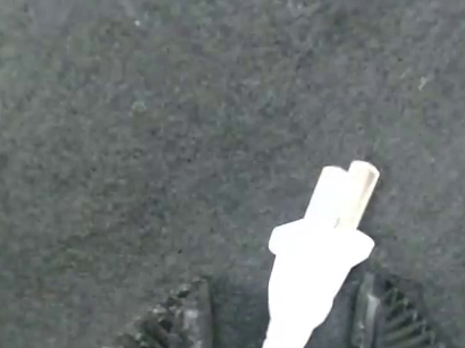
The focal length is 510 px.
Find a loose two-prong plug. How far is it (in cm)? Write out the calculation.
Position in the image: (315, 261)
Endpoints: (269, 244), (339, 289)
Span in pixels = sqrt((339 - 269)^2 + (289 - 244)^2) = 83 px
Real span ≈ 1.8 cm
Depth = focal length * real span / span in pixels = 510 * 1.8 / 83 = 11.1 cm
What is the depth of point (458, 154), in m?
0.11
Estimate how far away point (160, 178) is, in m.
0.11
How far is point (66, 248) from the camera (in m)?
0.12
